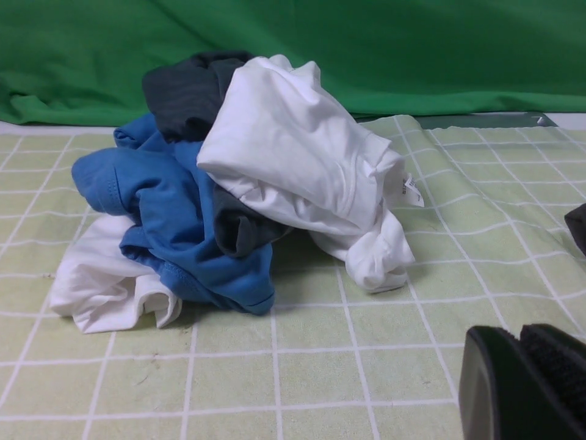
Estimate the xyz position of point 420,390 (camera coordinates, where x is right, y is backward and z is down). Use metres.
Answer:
(0.071, -0.307, 0.096)

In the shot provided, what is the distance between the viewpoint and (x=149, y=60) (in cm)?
60.7

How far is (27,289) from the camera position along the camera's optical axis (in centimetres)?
37.1

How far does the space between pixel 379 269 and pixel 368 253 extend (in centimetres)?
1.4

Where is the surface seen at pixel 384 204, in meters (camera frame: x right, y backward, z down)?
(0.065, -0.393, -0.011)

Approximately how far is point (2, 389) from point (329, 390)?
178mm

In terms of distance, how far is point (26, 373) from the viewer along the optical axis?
0.313 metres

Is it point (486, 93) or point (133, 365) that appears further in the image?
point (486, 93)

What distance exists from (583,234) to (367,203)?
177 millimetres

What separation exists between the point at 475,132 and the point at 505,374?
0.550 metres

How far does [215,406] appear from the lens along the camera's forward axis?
0.297 m

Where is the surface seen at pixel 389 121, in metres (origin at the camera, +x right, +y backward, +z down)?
(0.103, -0.584, -0.105)

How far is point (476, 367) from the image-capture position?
10.5 centimetres

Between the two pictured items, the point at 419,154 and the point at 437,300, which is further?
the point at 419,154

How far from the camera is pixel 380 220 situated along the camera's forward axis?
38.3cm

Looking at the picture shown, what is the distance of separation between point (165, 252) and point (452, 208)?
0.249 metres

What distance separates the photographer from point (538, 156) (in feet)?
1.844

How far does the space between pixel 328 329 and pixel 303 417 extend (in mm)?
67

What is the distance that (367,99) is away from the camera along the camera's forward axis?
63.4 cm

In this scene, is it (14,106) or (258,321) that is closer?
(258,321)

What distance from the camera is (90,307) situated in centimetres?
34.1
